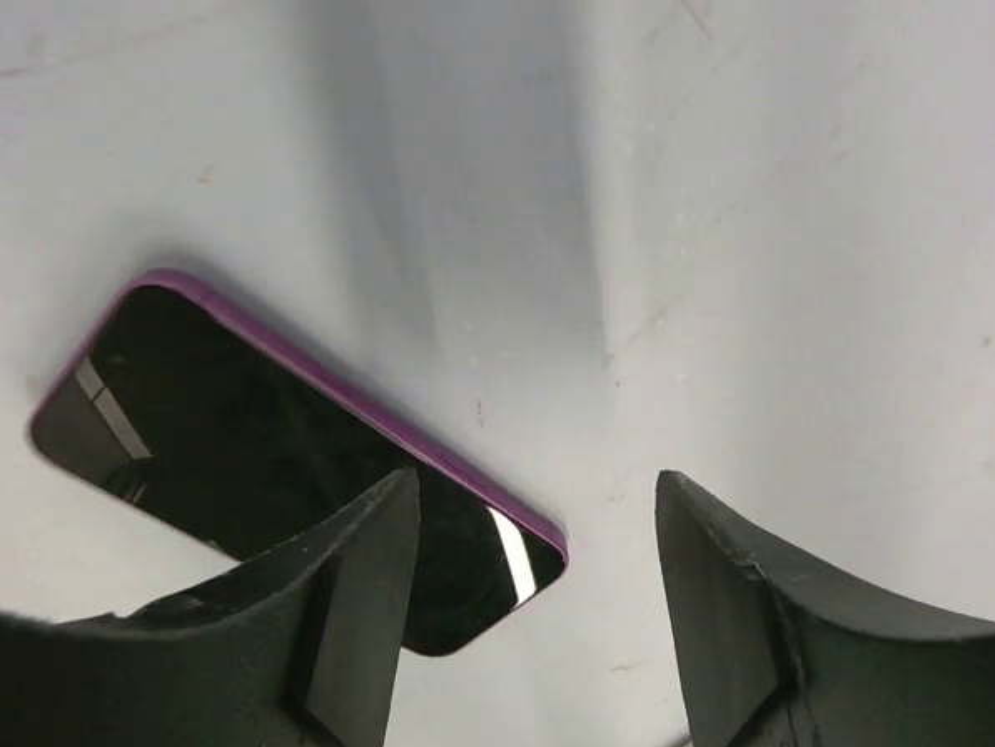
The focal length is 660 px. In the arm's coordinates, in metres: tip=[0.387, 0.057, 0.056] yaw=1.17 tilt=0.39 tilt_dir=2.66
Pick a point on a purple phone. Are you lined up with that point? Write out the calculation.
Purple phone: at (184, 410)
Where the gripper would land: (533, 401)
Error right in the image ≈ -0.090 m
Error up in the image ≈ 0.005 m
Image right, in the arm's axes = (cos(yaw), sin(yaw)) = (cos(1.17), sin(1.17)) = (0.390, 0.921)
Image up, in the arm's axes = (-sin(yaw), cos(yaw)) = (-0.921, 0.390)
Move = error right × image right + error up × image up = -0.090 × (0.390, 0.921) + 0.005 × (-0.921, 0.390) = (-0.040, -0.081) m
Goal = tip + move = (0.387, 0.057) + (-0.040, -0.081) = (0.347, -0.024) m
Length of the move = √((-0.040)² + (-0.081)²) = 0.090 m
Lined up (within 0.02 m)? 0.090 ≥ 0.02, so no
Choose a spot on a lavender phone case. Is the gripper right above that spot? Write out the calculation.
Lavender phone case: at (179, 283)
Where the gripper would land: (533, 401)
Error right in the image ≈ -0.083 m
Error up in the image ≈ 0.040 m
Image right, in the arm's axes = (cos(yaw), sin(yaw)) = (cos(1.17), sin(1.17)) = (0.390, 0.921)
Image up, in the arm's axes = (-sin(yaw), cos(yaw)) = (-0.921, 0.390)
Move = error right × image right + error up × image up = -0.083 × (0.390, 0.921) + 0.040 × (-0.921, 0.390) = (-0.069, -0.061) m
Goal = tip + move = (0.387, 0.057) + (-0.069, -0.061) = (0.318, -0.004) m
Length of the move = √((-0.069)² + (-0.061)²) = 0.092 m
Lined up (within 0.02 m)? 0.092 ≥ 0.02, so no
